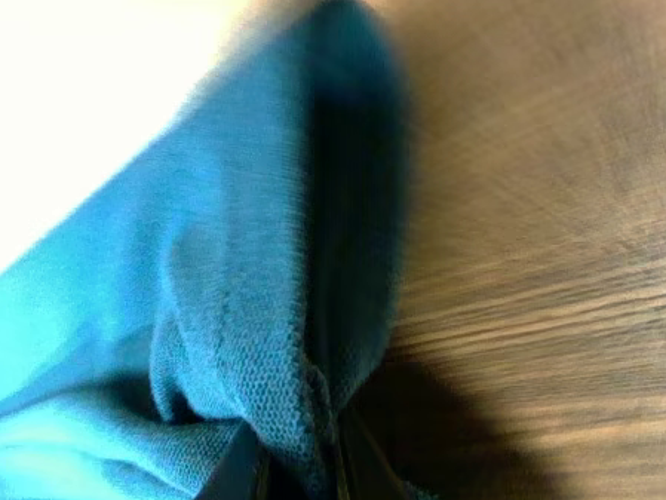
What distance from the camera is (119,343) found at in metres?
0.181

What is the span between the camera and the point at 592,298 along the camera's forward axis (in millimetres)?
119

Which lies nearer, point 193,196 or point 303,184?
point 303,184

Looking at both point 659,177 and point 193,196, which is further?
point 193,196

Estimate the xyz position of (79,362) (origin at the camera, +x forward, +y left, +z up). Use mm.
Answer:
(192, 104, -46)

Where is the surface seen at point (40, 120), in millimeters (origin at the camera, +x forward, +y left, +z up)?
(189, 119, 53)

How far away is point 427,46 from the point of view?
4.65 inches

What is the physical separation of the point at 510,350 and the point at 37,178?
197mm

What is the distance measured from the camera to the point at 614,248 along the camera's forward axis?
114 millimetres

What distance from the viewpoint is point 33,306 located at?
0.201m

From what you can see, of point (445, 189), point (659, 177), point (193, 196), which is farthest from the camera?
point (193, 196)

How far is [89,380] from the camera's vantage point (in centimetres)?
18.8

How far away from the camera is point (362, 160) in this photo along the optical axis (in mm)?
130

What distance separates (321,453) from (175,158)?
0.109 meters

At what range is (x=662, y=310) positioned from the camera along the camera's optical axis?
113mm

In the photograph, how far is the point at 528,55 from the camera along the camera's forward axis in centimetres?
10.9

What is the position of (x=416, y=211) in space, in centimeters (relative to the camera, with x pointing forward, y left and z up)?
(13.1, -2.2, 1.0)

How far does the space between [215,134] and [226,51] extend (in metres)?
0.025

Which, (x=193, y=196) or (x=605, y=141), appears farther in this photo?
(x=193, y=196)

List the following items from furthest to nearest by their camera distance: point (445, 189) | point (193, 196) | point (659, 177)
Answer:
point (193, 196) > point (445, 189) > point (659, 177)

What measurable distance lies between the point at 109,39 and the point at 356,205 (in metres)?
0.108

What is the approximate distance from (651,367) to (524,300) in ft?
0.105

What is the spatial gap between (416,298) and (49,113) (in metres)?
0.160
